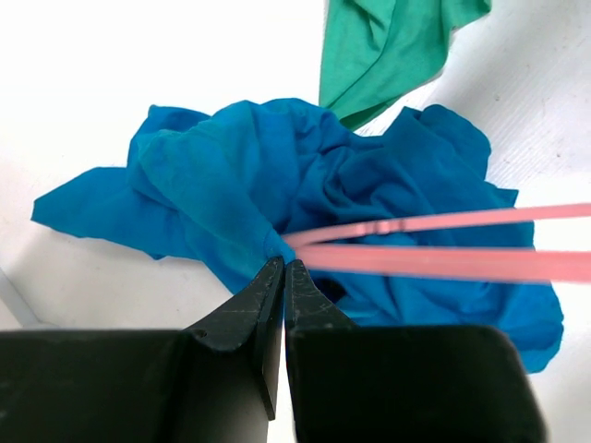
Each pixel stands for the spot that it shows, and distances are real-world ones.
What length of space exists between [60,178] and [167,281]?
0.507 ft

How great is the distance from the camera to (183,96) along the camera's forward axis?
1.096 ft

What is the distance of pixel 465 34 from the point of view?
0.29 m

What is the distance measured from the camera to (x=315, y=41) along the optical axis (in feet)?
1.02

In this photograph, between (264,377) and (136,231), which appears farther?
(136,231)

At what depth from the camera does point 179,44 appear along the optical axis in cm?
33.4

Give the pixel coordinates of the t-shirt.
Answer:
(231, 175)

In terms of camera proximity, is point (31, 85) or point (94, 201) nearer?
point (94, 201)

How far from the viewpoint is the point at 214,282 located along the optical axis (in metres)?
0.33

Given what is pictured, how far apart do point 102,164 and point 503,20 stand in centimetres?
37.5

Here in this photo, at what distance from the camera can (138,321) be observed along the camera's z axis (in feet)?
1.13

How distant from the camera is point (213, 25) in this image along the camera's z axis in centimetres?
32.8

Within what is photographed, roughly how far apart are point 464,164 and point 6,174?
43.3 centimetres

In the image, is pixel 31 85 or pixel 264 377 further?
pixel 31 85

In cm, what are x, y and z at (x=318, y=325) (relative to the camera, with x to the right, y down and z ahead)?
(0.4, 2.2, 8.0)

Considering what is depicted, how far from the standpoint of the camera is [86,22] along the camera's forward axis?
35.3 cm

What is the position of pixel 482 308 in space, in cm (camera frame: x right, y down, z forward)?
(12.2, 5.4, 23.8)

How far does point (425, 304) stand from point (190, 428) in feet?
0.71
